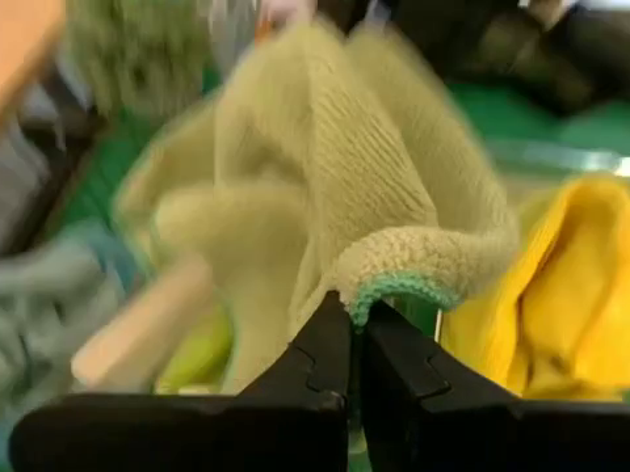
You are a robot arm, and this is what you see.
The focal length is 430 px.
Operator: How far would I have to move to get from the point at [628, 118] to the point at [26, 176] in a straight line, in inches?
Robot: 25.6 in
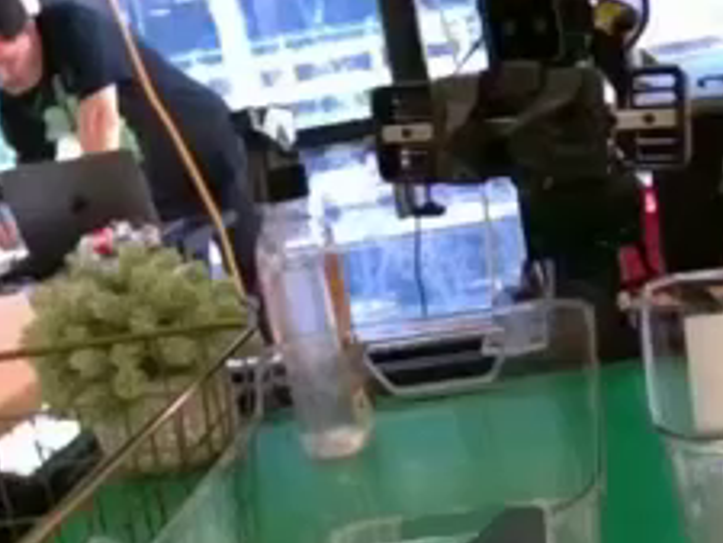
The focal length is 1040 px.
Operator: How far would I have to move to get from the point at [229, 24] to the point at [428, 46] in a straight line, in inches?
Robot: 94.5 in
